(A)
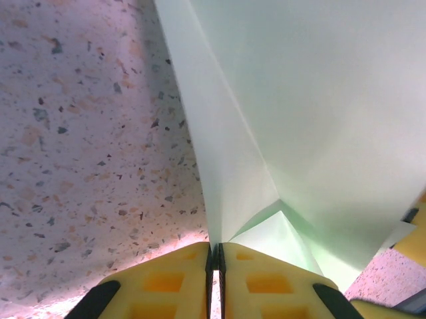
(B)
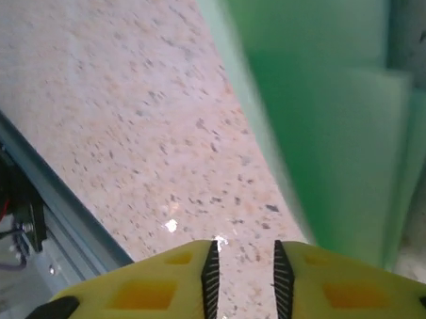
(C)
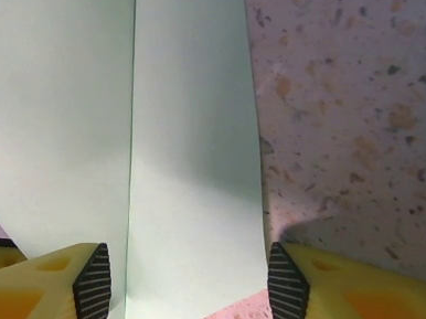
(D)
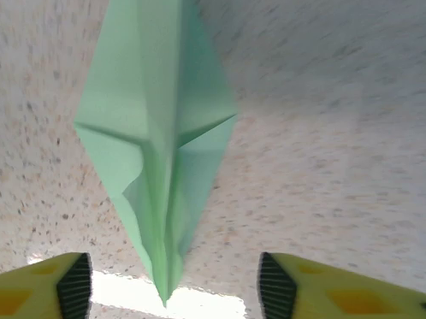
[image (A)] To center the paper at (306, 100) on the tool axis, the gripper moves 3.8 cm to the right and 4.5 cm up.
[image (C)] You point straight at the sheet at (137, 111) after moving 1.3 cm to the left and 2.1 cm up.
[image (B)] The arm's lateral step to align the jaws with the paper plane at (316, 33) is 1.8 cm to the right.
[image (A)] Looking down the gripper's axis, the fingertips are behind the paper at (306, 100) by 4.3 cm.
